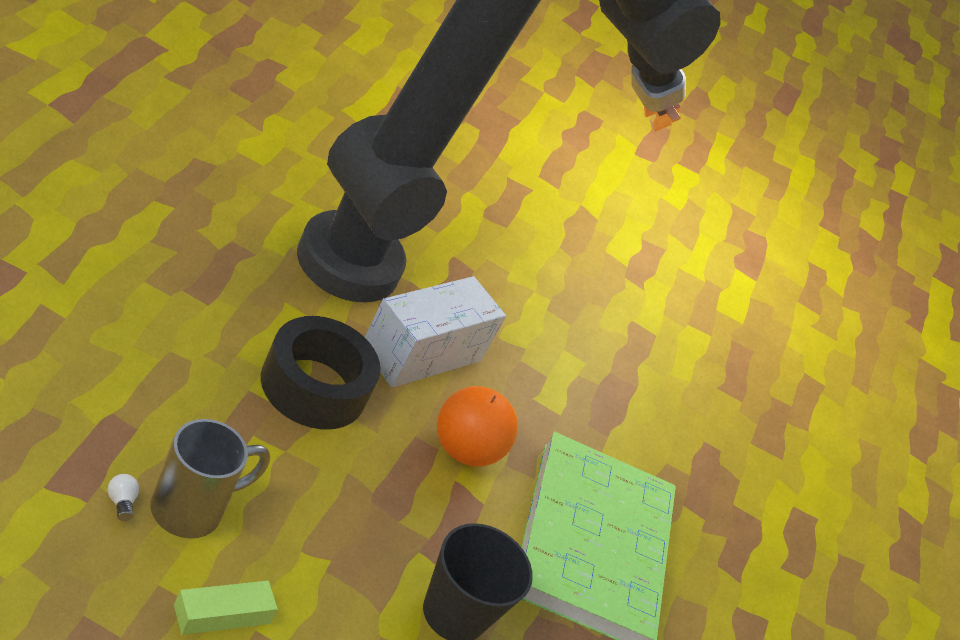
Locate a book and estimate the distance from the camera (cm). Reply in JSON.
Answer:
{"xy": [598, 540], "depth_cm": 146.5}

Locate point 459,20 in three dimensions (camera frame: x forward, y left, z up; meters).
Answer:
(1.429, 0.021, 0.300)

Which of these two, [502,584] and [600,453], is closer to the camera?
[502,584]

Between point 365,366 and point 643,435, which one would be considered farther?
point 643,435

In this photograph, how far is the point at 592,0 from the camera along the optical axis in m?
2.350

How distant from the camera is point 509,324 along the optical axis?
168.8 centimetres

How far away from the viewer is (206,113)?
174.8 centimetres

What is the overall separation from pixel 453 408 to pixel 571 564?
19.7 centimetres

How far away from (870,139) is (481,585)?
52.32 inches

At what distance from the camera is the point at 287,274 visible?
1601 millimetres

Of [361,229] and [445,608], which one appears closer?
[445,608]

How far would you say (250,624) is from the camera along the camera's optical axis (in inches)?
49.57

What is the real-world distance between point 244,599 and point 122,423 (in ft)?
0.753

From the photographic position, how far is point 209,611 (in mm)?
1228

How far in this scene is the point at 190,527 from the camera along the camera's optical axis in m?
1.290

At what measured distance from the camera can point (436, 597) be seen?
4.294 feet

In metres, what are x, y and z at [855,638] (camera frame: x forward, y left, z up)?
(1.543, -0.406, -0.344)

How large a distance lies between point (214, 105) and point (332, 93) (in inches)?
7.07
